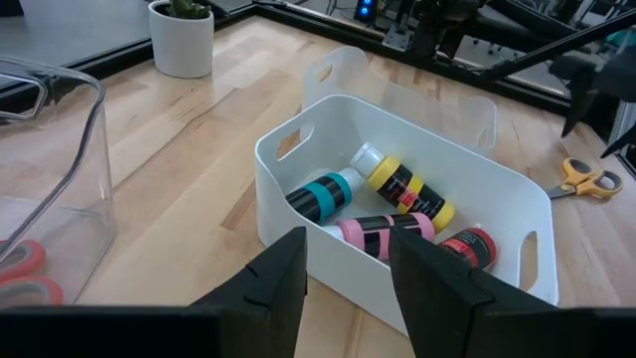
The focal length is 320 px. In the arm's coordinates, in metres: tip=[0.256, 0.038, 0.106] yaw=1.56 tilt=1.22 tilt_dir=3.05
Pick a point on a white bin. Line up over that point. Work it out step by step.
White bin: pixel (500, 200)
Spot straight below the gripper: below the image
Error right in the image ≈ 0.155 m
Error up in the image ≈ 0.120 m
Image right, in the arm's axes = (cos(yaw), sin(yaw)) = (cos(1.56), sin(1.56)) = (0.011, 1.000)
Image up, in the arm's axes = (-sin(yaw), cos(yaw)) = (-1.000, 0.011)
Move = error right × image right + error up × image up = 0.155 × (0.011, 1.000) + 0.120 × (-1.000, 0.011) = (-0.118, 0.156) m
Goal = tip + move = (0.256, 0.038) + (-0.118, 0.156) = (0.138, 0.194) m
Length of the move = √((-0.118)² + 0.156²) = 0.196 m
Lined up before moving (within 0.02 m)? 0.196 ≥ 0.02, so no
